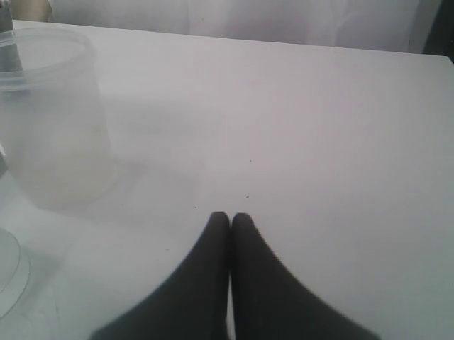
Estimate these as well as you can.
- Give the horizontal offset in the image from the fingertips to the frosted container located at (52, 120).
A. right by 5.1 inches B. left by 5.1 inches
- B.
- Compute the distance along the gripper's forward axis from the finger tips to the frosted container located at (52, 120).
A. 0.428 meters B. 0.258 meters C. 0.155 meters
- C.
